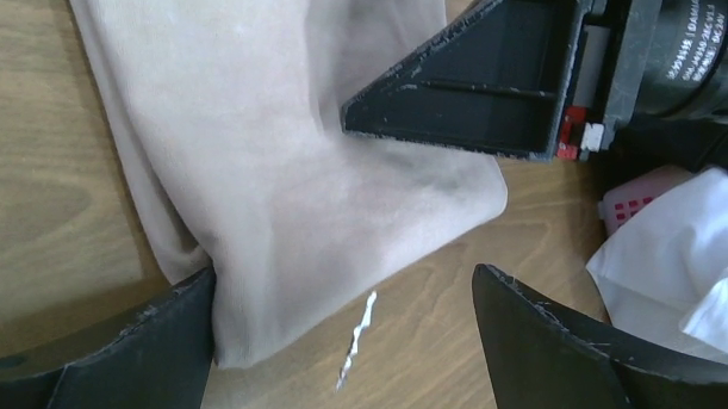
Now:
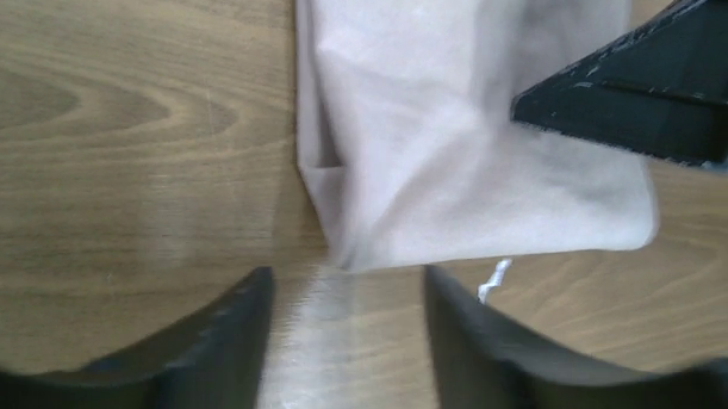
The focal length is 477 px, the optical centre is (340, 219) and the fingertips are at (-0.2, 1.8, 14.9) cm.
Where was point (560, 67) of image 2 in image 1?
[386, 68]
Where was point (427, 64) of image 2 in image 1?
[263, 89]
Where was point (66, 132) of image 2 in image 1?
out of view
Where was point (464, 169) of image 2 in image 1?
[335, 199]
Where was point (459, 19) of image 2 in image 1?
[287, 29]
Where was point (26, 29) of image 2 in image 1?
out of view
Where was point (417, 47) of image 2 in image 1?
[247, 71]
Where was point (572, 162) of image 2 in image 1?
[428, 156]
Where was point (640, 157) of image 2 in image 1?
[475, 152]
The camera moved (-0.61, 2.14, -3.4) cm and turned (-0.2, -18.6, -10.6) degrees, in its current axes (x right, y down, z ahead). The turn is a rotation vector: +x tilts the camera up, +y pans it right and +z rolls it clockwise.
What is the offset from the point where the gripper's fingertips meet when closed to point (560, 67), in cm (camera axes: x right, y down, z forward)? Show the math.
In image 1: (386, 68)
Lens distortion: too large to triangulate
Depth by eye ~ 25.0 cm
Right of the camera ~ 11.8 cm
Down from the camera ~ -8.1 cm
Offset = (right, down, depth) - fingertips = (11.8, -8.1, 25.0) - (-0.2, 1.8, 14.9) = (12.0, -9.9, 10.1) cm
Is that point where the fingertips would close? no
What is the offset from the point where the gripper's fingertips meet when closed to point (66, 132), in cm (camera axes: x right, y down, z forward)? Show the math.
In image 1: out of view, so can't triangulate
Depth by eye ~ 14.8 cm
Right of the camera = (x - centre x) * depth / focal length = (66 - 340) * 14.8 / 477 = -8.5 cm
Down from the camera = (y - centre y) * depth / focal length = (132 - 219) * 14.8 / 477 = -2.7 cm
Offset = (right, down, depth) - fingertips = (-8.5, -2.7, 14.8) - (-0.2, 1.8, 14.9) = (-8.3, -4.5, -0.1) cm
Is that point where the fingertips would close? no
